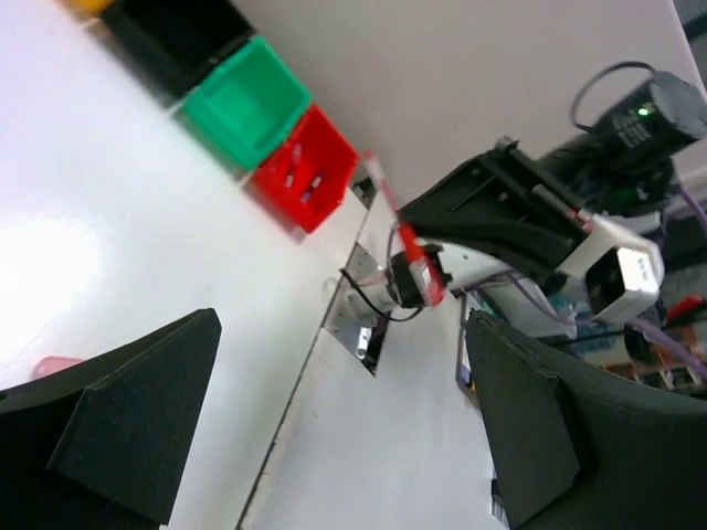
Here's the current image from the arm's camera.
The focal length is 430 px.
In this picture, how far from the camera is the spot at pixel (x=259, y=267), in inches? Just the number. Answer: 23.2
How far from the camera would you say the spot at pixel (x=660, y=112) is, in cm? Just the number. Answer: 29.6
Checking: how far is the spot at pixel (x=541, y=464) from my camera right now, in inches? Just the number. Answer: 3.5
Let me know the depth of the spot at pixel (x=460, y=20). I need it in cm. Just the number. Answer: 69.7
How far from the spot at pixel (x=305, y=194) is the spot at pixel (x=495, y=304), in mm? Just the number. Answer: 648
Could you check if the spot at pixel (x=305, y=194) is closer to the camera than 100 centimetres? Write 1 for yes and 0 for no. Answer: 1
